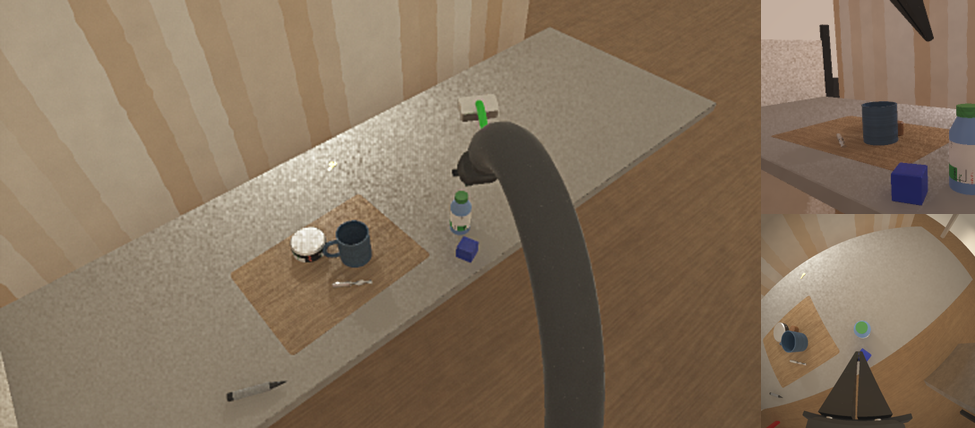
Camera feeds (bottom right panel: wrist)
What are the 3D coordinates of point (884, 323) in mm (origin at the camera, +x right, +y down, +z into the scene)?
(60, 9, 365)

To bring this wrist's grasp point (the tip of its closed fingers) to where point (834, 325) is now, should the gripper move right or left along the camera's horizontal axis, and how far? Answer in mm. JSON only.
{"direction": "left", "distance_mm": 107}

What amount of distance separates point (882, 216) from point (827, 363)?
3.109 feet

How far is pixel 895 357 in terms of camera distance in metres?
1.004

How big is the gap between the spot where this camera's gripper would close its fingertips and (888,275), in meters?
0.362

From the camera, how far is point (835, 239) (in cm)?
50.6

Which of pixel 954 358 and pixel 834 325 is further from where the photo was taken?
pixel 954 358

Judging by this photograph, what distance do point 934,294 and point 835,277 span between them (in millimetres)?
450

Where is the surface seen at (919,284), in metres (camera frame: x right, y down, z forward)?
(0.228, -0.165, 0.402)

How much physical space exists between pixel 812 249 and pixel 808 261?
0.143 meters

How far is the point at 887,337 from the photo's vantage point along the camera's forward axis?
355mm

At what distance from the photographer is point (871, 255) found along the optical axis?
432 millimetres

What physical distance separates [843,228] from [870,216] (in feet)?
0.690

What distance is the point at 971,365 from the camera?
0.542m

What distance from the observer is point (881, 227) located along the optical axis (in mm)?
561

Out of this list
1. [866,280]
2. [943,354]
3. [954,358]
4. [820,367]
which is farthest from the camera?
[943,354]

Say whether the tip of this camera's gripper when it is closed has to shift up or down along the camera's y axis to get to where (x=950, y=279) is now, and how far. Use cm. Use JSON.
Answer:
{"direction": "up", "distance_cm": 28.4}

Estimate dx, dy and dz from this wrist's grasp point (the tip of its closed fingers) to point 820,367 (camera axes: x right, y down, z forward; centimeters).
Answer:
(-16.3, 12.1, 17.1)

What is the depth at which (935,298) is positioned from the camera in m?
0.391

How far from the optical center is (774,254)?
31.7 cm

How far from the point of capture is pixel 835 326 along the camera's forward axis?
361 mm

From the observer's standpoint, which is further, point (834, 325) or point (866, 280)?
point (866, 280)

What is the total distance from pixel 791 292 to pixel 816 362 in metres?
0.348

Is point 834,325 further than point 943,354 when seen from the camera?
No

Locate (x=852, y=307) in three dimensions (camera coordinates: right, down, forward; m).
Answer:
(-0.057, -0.050, 0.376)

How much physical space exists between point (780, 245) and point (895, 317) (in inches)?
27.77

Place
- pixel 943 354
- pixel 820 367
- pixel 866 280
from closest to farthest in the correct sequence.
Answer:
pixel 820 367 → pixel 866 280 → pixel 943 354
